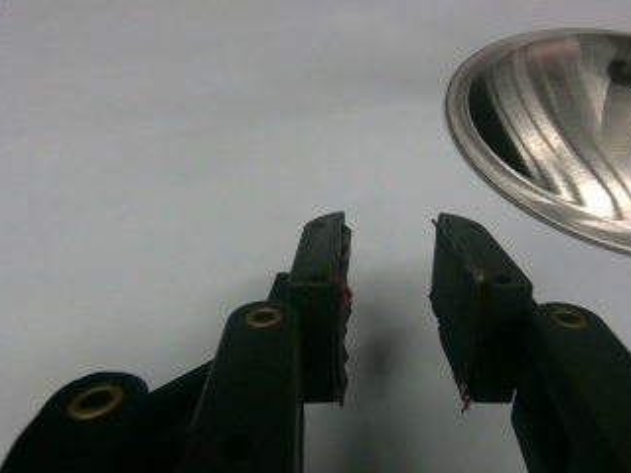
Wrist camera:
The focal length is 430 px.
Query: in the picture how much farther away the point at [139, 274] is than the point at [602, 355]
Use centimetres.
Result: 8.9 cm.
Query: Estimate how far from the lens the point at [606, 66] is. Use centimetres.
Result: 18.4 cm.
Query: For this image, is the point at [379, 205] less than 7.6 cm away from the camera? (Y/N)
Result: N.
